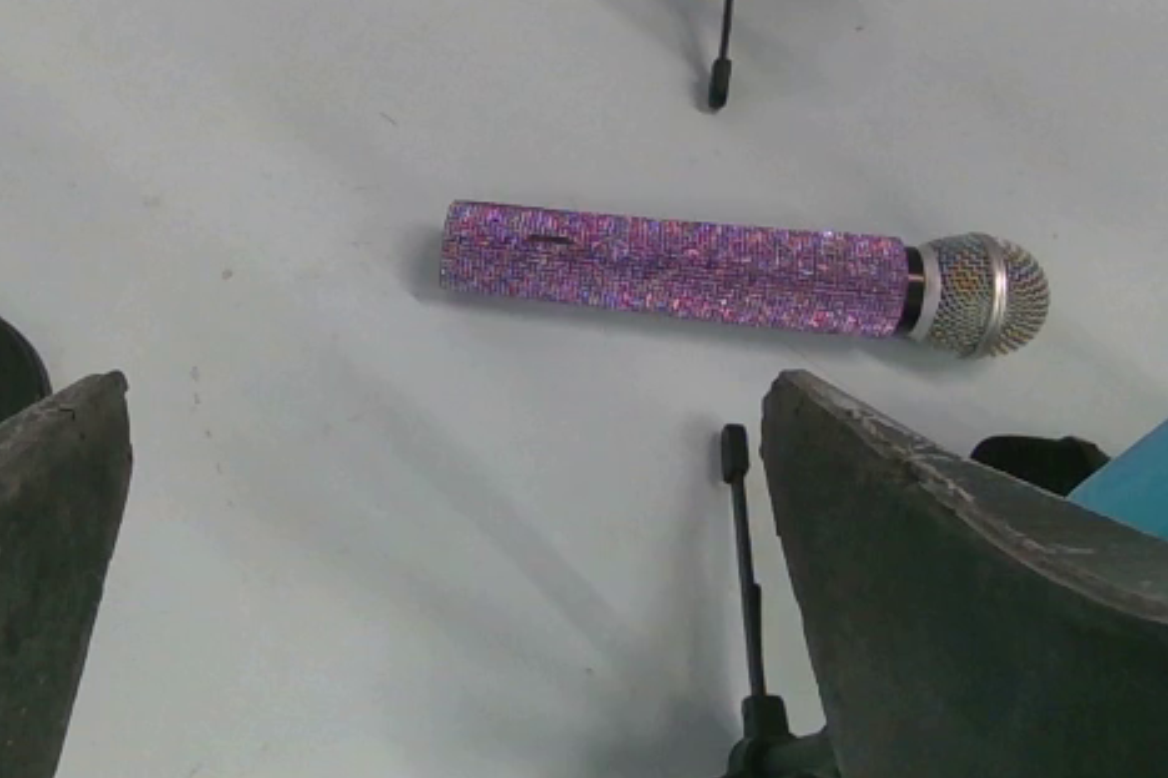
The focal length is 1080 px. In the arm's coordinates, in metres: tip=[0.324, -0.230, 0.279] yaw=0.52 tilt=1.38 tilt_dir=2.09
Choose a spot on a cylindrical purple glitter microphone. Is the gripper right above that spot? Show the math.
Cylindrical purple glitter microphone: at (952, 292)
Spot straight below the gripper: (466, 683)
Offset right in the image ~ 0.187 m
Offset up in the image ~ 0.134 m
Image right, in the arm's axes = (cos(yaw), sin(yaw)) = (cos(0.52), sin(0.52)) = (0.868, 0.497)
Image up, in the arm's axes = (-sin(yaw), cos(yaw)) = (-0.497, 0.868)
Move = offset right * image right + offset up * image up = 0.187 * (0.868, 0.497) + 0.134 * (-0.497, 0.868) = (0.096, 0.209) m
Target = tip + move = (0.324, -0.230) + (0.096, 0.209) = (0.420, -0.021) m
Length of the move = sqrt(0.096**2 + 0.209**2) = 0.230 m
Lined up (within 0.02 m)? 0.230 >= 0.02, so no
